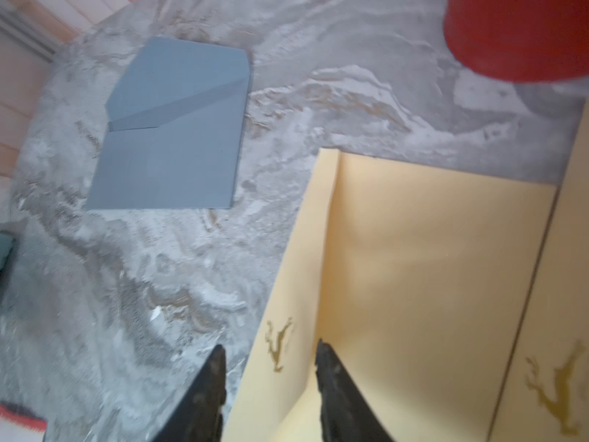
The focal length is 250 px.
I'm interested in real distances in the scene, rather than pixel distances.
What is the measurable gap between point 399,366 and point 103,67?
1.546 ft

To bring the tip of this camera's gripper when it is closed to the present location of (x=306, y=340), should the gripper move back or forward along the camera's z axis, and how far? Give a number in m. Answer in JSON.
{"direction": "forward", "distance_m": 0.041}

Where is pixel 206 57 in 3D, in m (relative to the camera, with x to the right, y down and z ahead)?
(-0.086, -0.148, 0.231)

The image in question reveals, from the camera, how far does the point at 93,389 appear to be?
19.9 cm

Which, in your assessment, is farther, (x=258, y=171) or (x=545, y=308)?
(x=258, y=171)

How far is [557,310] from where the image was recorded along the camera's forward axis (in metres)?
0.099

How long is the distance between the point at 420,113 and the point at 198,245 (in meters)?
0.167

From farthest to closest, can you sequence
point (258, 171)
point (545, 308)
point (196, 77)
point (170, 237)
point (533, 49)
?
point (196, 77) > point (170, 237) > point (258, 171) > point (533, 49) > point (545, 308)

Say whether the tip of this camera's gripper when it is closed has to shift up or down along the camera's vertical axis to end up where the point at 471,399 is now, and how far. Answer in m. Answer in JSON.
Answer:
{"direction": "down", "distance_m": 0.018}

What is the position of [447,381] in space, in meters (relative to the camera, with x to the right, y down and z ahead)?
(0.065, 0.064, 0.112)

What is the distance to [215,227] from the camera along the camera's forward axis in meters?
0.183

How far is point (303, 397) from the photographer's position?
13.2cm

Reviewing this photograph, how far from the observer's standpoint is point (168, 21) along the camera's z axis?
0.278m

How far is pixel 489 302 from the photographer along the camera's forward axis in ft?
0.369

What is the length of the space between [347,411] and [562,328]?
0.281ft

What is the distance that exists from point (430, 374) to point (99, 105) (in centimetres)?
42.9

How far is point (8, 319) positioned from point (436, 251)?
18.89 inches

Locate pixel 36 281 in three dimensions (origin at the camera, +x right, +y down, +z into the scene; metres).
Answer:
(-0.319, 0.070, 0.279)

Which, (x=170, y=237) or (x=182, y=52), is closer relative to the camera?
(x=170, y=237)

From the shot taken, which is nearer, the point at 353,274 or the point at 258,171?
the point at 353,274

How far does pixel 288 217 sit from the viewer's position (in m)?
0.160

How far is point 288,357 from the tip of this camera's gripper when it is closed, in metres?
0.048

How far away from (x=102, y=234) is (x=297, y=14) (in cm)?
26.7

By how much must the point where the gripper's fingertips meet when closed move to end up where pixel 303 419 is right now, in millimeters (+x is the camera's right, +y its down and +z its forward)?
(12, 46, 34)

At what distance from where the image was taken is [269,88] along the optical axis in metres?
0.191

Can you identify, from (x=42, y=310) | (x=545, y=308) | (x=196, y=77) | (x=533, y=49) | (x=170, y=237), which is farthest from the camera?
(x=42, y=310)

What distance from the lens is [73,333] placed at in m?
0.228
